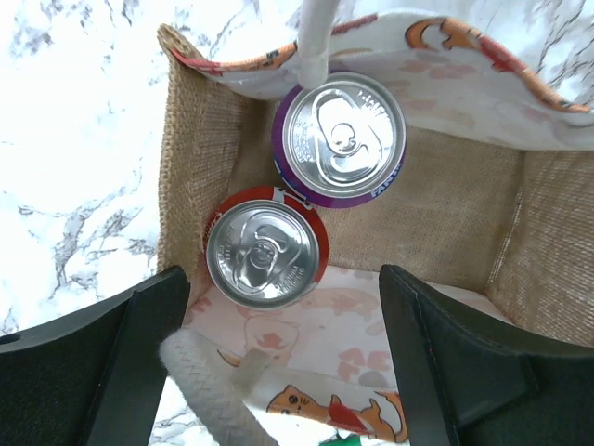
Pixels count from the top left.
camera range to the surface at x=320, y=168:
6.5in
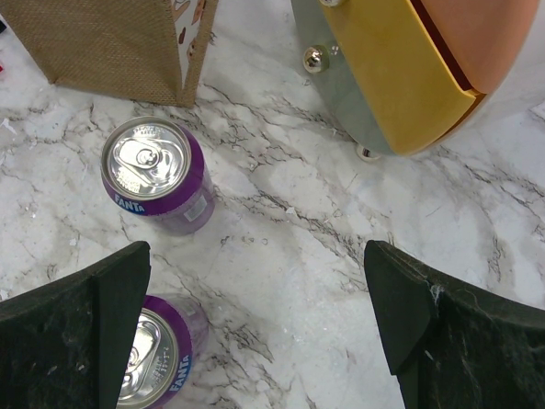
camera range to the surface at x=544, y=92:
8.2in
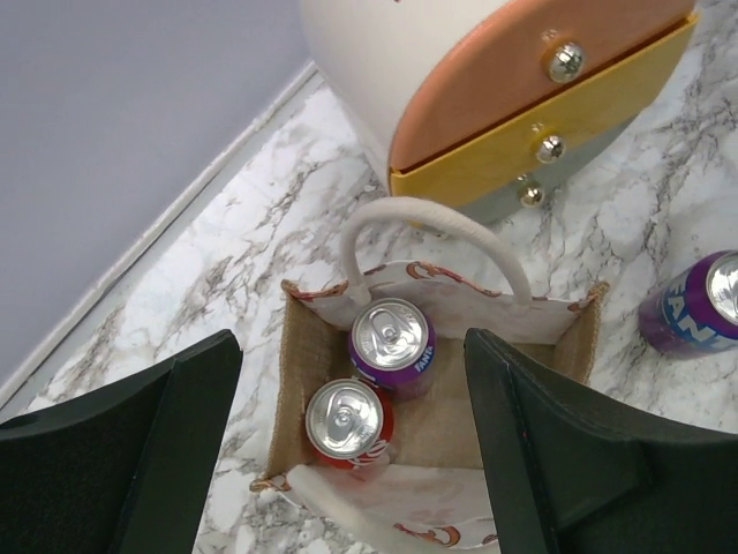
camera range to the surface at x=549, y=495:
3.1in
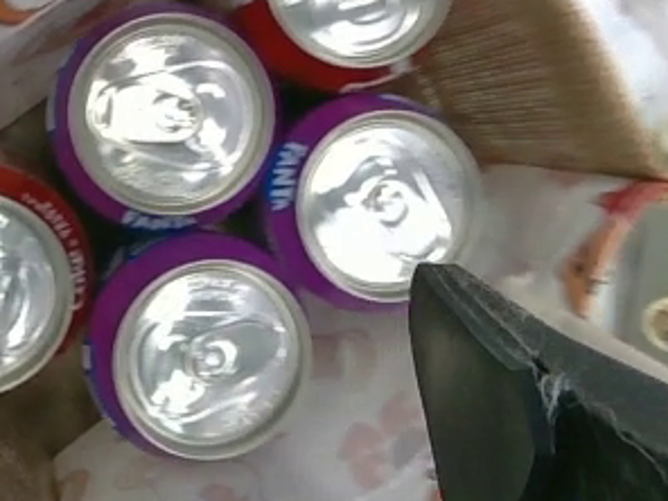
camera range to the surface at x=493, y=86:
11.4in
